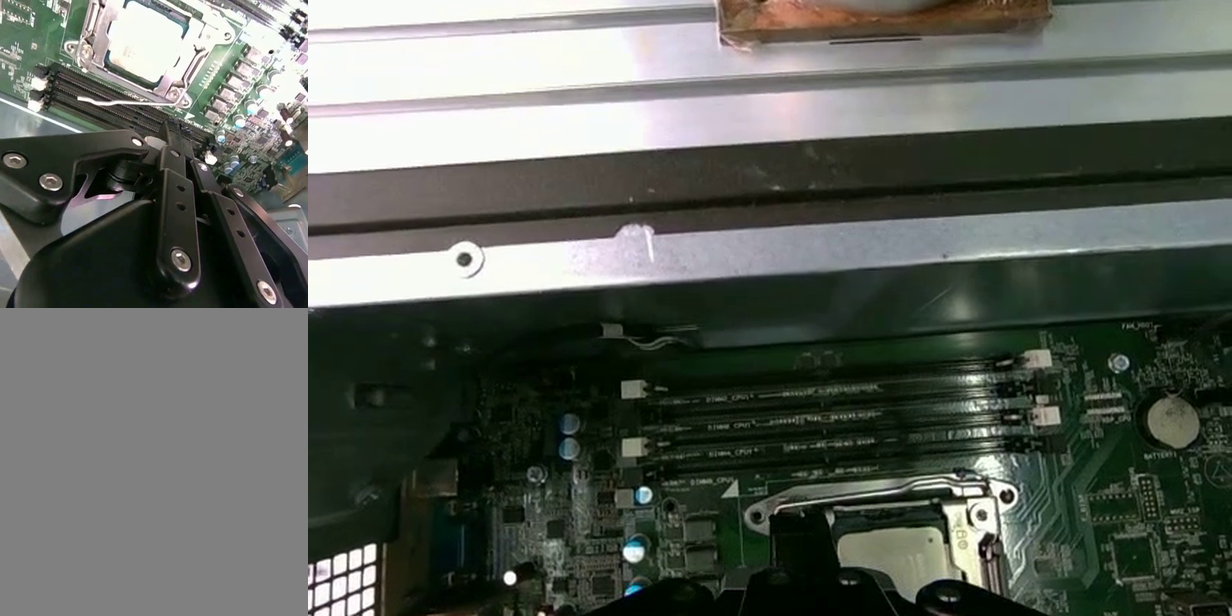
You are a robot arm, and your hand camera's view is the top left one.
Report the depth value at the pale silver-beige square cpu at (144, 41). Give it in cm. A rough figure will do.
17 centimetres
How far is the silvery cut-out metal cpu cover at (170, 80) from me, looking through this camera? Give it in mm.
184 millimetres
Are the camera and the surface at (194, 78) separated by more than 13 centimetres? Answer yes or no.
Yes
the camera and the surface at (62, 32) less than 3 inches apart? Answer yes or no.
No
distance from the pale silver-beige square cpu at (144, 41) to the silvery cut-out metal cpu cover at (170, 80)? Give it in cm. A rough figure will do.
3 centimetres
